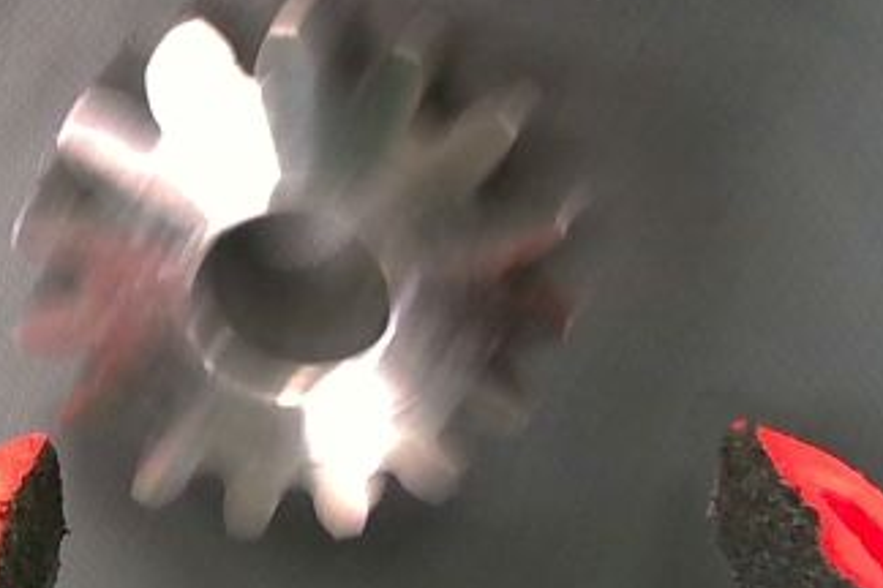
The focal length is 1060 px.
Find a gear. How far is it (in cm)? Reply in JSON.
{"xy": [276, 238], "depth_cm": 9.8}
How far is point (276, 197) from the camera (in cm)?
9.4
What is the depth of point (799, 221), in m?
0.103
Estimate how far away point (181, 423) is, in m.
0.103
